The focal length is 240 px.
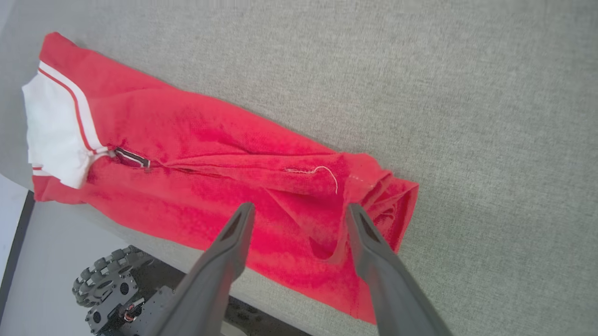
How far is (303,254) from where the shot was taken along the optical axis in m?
0.179

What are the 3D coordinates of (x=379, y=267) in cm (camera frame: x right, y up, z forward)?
(2.6, -3.1, 7.4)

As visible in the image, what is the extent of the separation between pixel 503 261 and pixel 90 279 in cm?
60.4

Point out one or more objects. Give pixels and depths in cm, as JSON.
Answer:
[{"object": "garment", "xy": [183, 134], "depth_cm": 20.6}]

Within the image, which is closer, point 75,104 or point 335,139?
point 335,139

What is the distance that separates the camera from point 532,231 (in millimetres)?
143

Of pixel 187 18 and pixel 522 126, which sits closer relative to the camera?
pixel 522 126

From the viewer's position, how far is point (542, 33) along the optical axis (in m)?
0.154

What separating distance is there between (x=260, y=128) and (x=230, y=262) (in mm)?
124

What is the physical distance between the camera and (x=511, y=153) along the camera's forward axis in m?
0.150

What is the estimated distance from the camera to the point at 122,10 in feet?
0.860

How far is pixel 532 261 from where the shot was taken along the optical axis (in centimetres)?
14.1

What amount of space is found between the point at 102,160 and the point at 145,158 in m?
0.054

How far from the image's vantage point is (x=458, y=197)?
0.156 metres

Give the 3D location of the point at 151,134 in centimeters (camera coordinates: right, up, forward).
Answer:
(-13.6, 3.1, 21.4)

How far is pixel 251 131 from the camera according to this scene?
0.184 m

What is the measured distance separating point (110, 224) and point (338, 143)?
26.7cm
